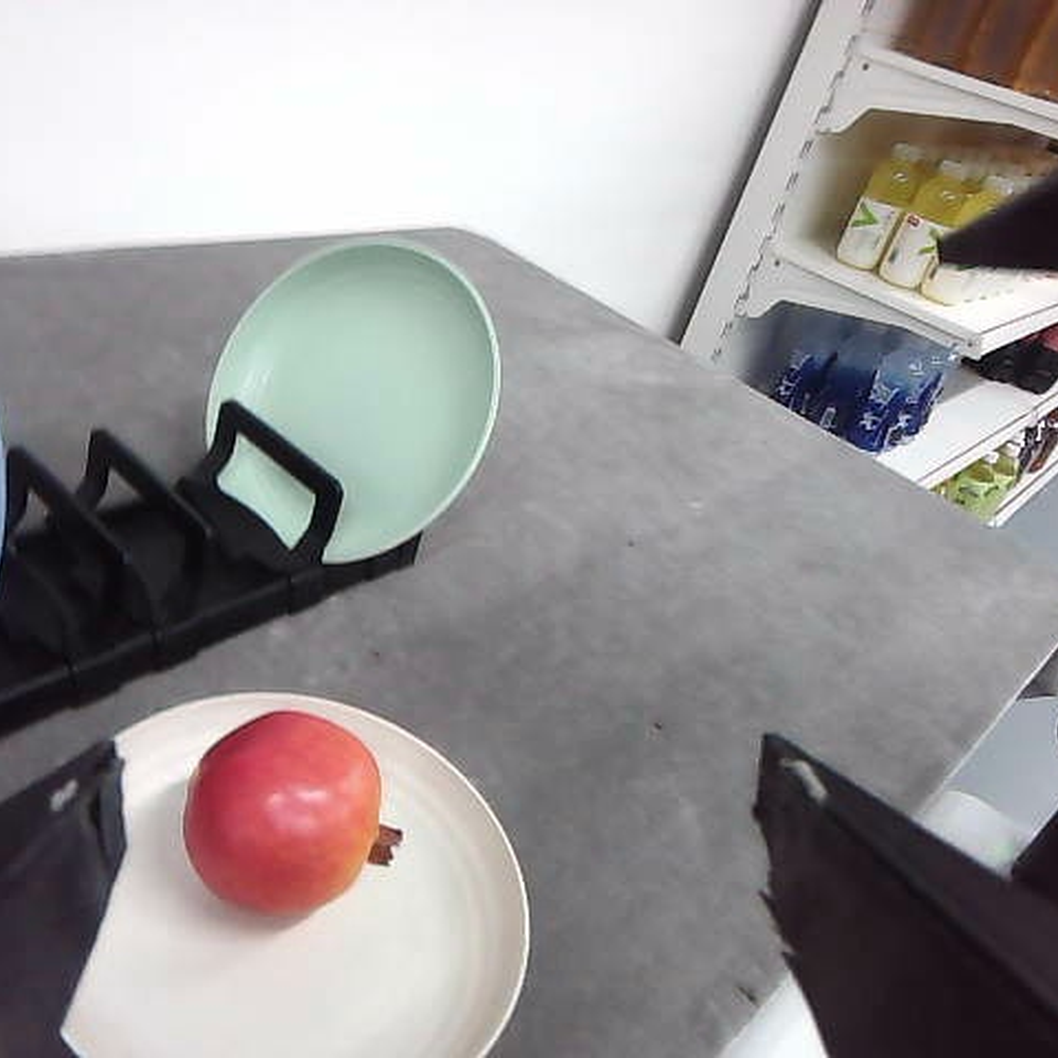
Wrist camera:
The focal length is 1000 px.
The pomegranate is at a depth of 380 mm.
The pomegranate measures 77 mm across.
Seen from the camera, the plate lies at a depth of 420 mm.
